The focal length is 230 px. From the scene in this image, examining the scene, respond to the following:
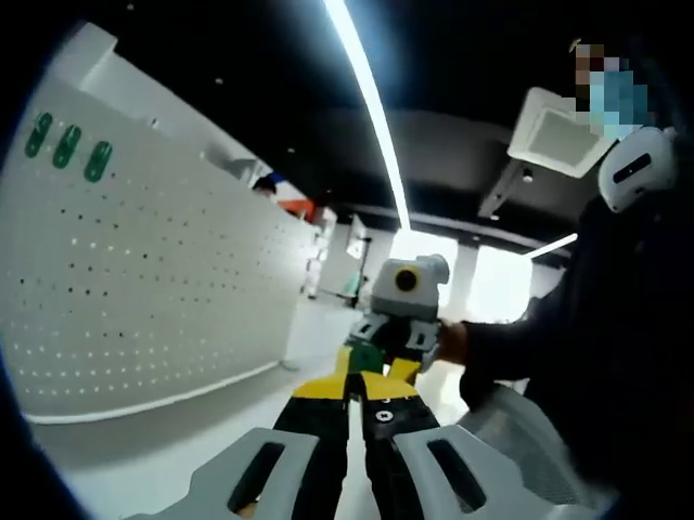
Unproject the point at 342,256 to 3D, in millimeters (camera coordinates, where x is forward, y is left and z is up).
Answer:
(5520, 198, 207)

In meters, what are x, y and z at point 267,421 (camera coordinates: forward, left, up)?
(0.298, 0.137, -0.259)

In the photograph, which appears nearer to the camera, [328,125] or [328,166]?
[328,125]

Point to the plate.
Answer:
(141, 293)

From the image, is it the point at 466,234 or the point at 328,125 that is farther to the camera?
the point at 466,234

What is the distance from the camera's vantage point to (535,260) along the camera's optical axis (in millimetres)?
4488

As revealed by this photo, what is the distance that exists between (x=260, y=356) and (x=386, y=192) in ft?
13.766

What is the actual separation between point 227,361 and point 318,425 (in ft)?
1.314

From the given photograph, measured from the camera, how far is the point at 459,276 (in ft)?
16.653

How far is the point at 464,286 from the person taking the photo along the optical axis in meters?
4.984

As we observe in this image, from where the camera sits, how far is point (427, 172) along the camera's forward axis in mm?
3397

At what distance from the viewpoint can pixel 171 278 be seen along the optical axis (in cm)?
24.2

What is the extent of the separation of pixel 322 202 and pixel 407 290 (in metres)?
4.897

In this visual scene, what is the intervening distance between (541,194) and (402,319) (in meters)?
4.120

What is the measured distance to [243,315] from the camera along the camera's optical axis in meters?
0.400

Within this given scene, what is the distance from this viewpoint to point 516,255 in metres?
4.674

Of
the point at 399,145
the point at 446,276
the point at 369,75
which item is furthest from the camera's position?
the point at 399,145

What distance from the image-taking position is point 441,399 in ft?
1.668
